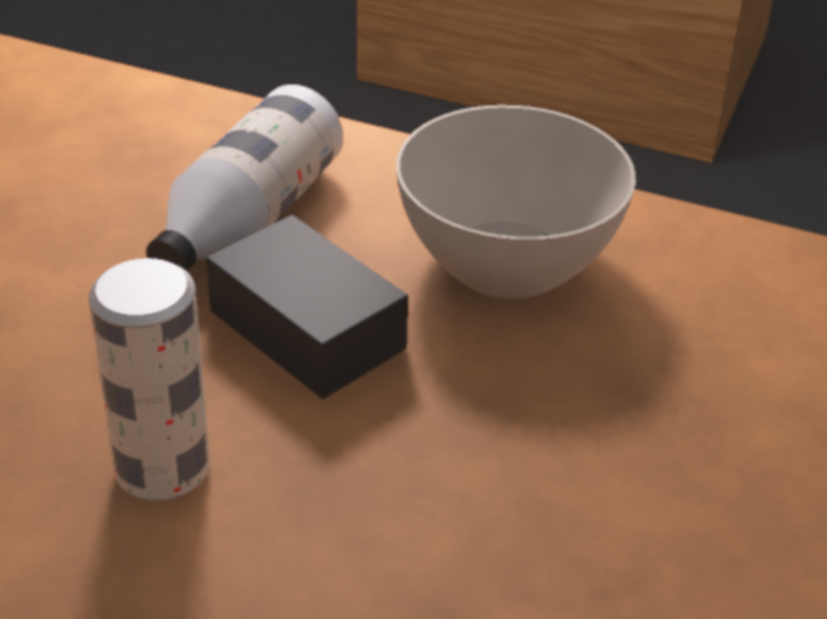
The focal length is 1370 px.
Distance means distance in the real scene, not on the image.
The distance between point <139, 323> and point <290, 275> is 7.2 inches.
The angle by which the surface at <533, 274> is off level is 66°.
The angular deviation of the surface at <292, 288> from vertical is 90°.
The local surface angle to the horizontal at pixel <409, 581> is 0°.
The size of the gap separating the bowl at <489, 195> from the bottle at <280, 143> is 3.0 inches.
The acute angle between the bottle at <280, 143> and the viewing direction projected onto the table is 24°.
